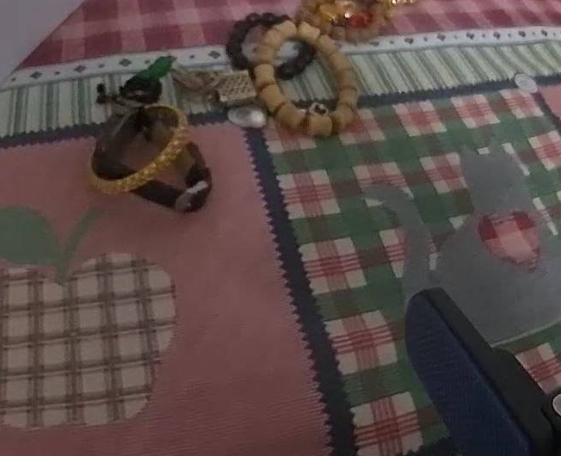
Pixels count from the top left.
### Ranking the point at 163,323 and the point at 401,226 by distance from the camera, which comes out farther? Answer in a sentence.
Between the point at 401,226 and the point at 163,323, the one that lies farther from the camera is the point at 401,226.

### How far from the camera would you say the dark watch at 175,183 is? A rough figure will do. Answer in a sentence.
The estimated depth of the dark watch at 175,183 from the camera is 30 centimeters.

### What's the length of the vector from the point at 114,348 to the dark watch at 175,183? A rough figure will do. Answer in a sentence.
The real-world distance between the point at 114,348 and the dark watch at 175,183 is approximately 10 centimeters.

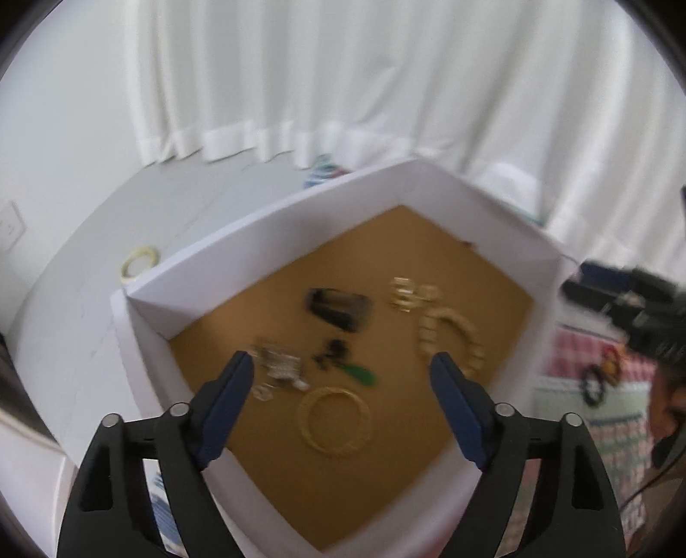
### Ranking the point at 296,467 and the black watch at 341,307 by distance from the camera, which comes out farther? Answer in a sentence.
Between the black watch at 341,307 and the point at 296,467, the one that lies farther from the camera is the black watch at 341,307.

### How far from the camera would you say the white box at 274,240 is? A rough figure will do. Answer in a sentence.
The estimated depth of the white box at 274,240 from the camera is 30 centimeters.

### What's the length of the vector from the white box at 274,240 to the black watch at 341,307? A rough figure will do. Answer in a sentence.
The real-world distance between the white box at 274,240 and the black watch at 341,307 is approximately 11 centimeters.

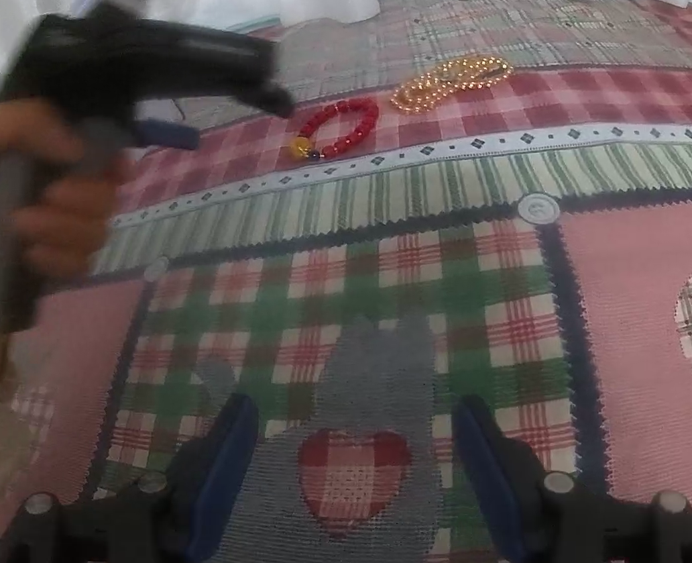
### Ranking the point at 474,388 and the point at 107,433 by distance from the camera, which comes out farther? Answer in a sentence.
Between the point at 107,433 and the point at 474,388, the one that lies farther from the camera is the point at 107,433.

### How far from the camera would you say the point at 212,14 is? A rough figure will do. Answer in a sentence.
The estimated depth of the point at 212,14 from the camera is 53 centimeters.

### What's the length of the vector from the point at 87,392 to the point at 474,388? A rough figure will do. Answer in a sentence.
The real-world distance between the point at 87,392 and the point at 474,388 is approximately 23 centimeters.

